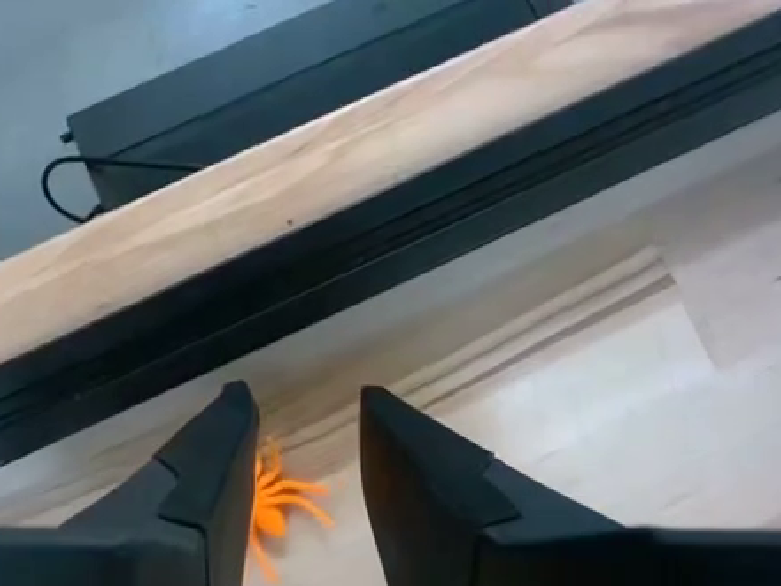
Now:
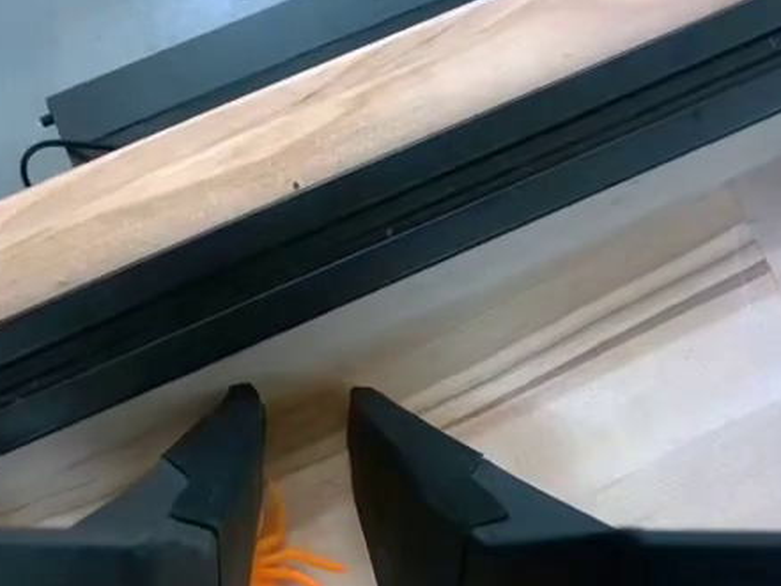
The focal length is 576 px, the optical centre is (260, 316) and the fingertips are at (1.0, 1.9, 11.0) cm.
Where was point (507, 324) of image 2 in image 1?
[461, 329]
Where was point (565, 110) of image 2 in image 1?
[497, 164]
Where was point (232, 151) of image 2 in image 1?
[238, 195]
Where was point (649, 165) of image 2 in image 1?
[568, 202]
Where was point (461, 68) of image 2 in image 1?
[419, 125]
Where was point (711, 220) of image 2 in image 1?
[626, 243]
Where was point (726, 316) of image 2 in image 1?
[640, 319]
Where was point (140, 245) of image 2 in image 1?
[166, 274]
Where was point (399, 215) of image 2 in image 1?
[370, 246]
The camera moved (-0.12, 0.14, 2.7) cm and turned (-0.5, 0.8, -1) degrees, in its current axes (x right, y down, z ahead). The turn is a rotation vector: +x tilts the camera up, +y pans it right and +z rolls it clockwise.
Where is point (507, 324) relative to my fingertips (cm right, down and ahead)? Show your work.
Match in image 1: (461, 329)
Lens distortion: small
Without the rotation = (461, 329) rotated by (0.5, -0.8, 1) degrees = (452, 327)
Parallax in x = 452 − 507 = -55 px
Pixels from centre = 452 − 260 = 192 px
Depth = (focal length × move right − pixels from centre × move ahead) ÷ parallax = (576 × (-0.12) − 192 × 2.7) ÷ (-55) = (-69.12 − 518.4) ÷ (-55) = -587.52 ÷ (-55) = 10.7 cm
Right of the camera = (x − centre x) × depth ÷ focal length = (507 − 260) × 10.7 ÷ 576 = 4.6 cm
Down from the camera = (y − centre y) × depth ÷ focal length = (324 − 316) × 10.7 ÷ 576 = 0.1 cm
Offset = (right, down, depth) − fingertips = (4.6, 0.1, 10.7) − (1.0, 1.9, 11.0) = (3.6, -1.8, -0.3) cm
If I closed now, would that point be between the fingertips? maybe
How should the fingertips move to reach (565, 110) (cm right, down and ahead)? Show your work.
Match in image 1: (497, 164)
Lens distortion: small
Without the rotation = (497, 164) rotated by (0.5, -0.8, 1) degrees = (491, 164)
Parallax in x = 491 − 565 = -74 px
Pixels from centre = 491 − 260 = 231 px
Depth = (focal length × move right − pixels from centre × move ahead) ÷ parallax = (576 × (-0.12) − 231 × 2.7) ÷ (-74) = (-69.12 − 623.7) ÷ (-74) = -692.82 ÷ (-74) = 9.4 cm
Right of the camera = (x − centre x) × depth ÷ focal length = (565 − 260) × 9.4 ÷ 576 = 5.0 cm
Down from the camera = (y − centre y) × depth ÷ focal length = (110 − 316) × 9.4 ÷ 576 = -3.4 cm
Offset = (right, down, depth) − fingertips = (5.0, -3.4, 9.4) − (1.0, 1.9, 11.0) = (4.0, -5.3, -1.6) cm
If I closed now, would that point be between the fingertips? no
